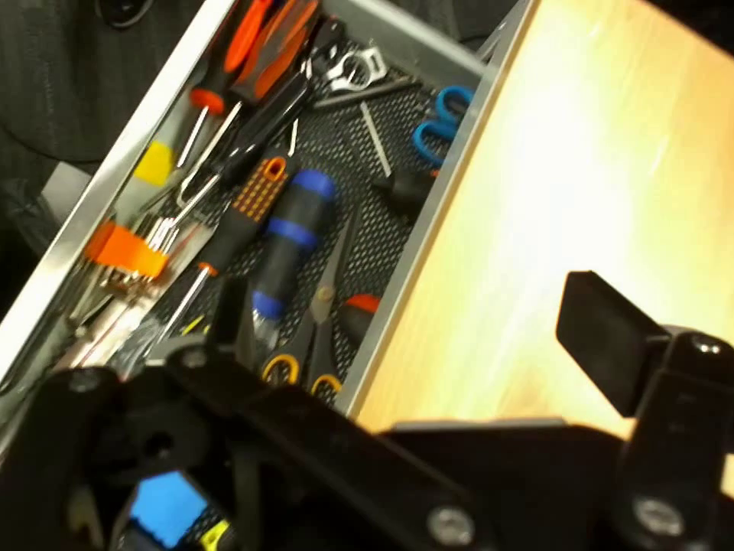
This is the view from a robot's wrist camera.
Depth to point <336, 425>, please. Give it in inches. 3.2 in.
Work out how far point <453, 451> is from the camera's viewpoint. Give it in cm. 8.7 cm.
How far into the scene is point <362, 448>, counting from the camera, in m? 0.077 m.
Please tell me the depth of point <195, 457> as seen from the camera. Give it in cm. 10.1 cm.
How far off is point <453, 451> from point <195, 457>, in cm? 4.7 cm.
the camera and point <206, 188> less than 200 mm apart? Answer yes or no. No.
